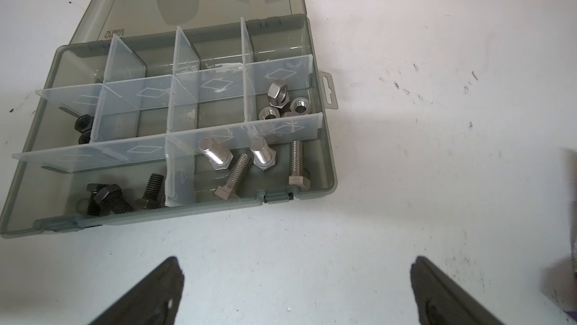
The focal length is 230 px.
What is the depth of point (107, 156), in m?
0.237
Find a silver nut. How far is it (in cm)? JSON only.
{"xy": [278, 90], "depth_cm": 25.4}
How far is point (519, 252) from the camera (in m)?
0.218
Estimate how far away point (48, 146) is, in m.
0.246
